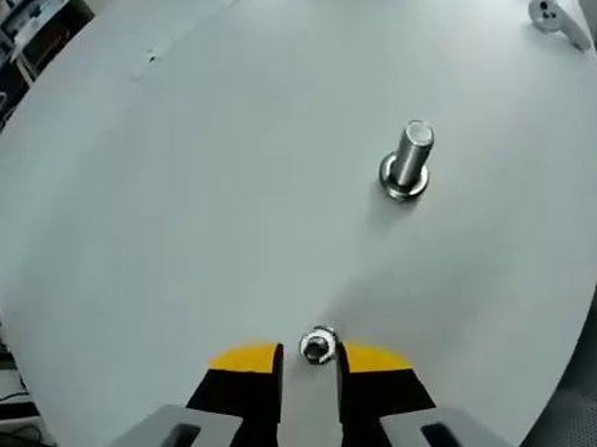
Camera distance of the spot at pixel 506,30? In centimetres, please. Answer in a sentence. The image puts the spot at pixel 506,30 at a depth of 24.1 centimetres.
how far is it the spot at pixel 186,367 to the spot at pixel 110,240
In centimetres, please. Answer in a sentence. The straight-line distance between the spot at pixel 186,367 and the spot at pixel 110,240 is 14.1 centimetres.
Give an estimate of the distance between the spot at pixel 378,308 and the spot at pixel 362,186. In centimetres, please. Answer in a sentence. Taking depth into account, the spot at pixel 378,308 and the spot at pixel 362,186 are 8.9 centimetres apart.
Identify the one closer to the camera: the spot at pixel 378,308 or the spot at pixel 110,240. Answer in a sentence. In this photo, of the spot at pixel 378,308 and the spot at pixel 110,240, the one closer to the camera is the spot at pixel 378,308.
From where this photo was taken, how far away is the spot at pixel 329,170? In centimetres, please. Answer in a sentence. The distance between the lens and the spot at pixel 329,170 is 21.2 centimetres.
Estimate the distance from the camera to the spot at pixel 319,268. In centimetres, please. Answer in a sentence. From where the picture was taken, the spot at pixel 319,268 is about 19.1 centimetres away.
